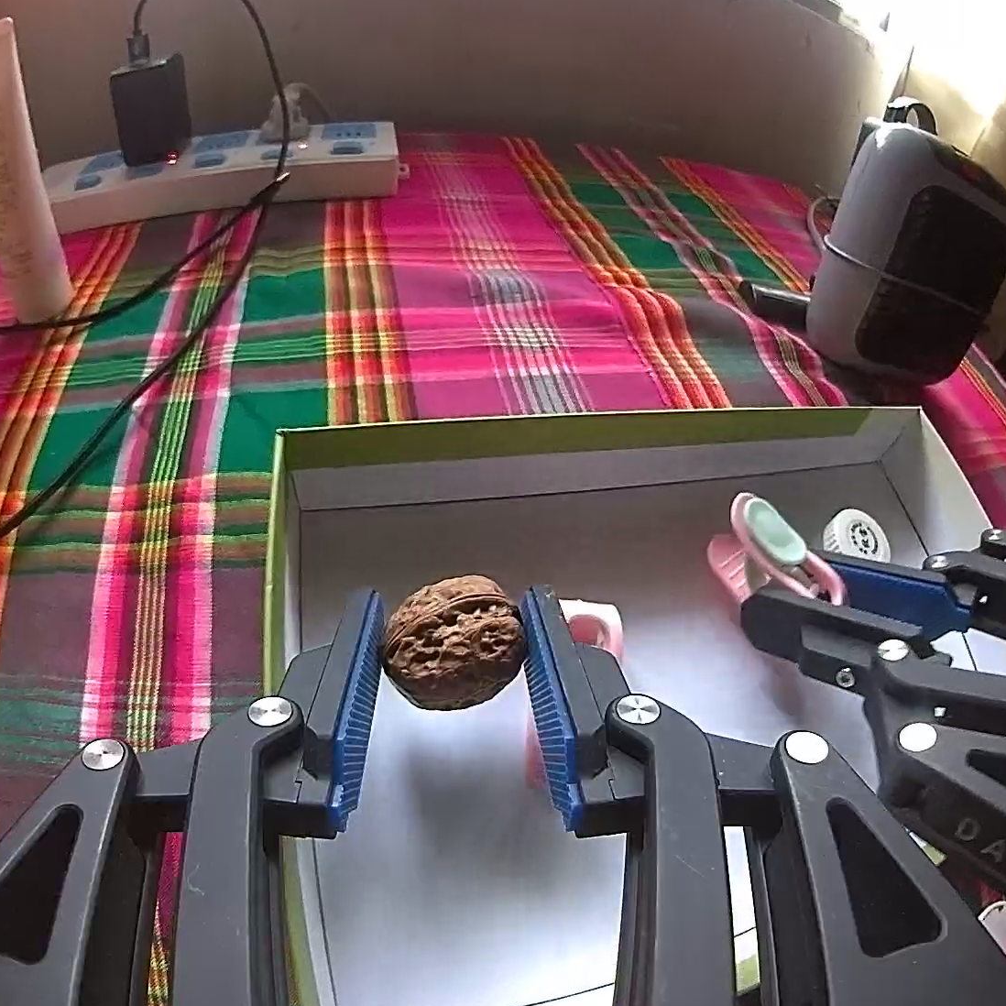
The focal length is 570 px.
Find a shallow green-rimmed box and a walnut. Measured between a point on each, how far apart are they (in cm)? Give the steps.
Shallow green-rimmed box: pixel (453, 904), depth ~ 9.9 cm
Walnut: pixel (453, 648), depth ~ 10.3 cm
Offset in the image plane ~ 6.5 cm
Depth offset = 10.3 - 9.9 = 0.4 cm
Straight-line distance = sqrt(offset in the image plane**2 + depth offset**2) = sqrt(6.5**2 + 0.4**2) = 6.5 cm
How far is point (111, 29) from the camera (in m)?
0.287
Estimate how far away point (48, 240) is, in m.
0.196
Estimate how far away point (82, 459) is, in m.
0.165
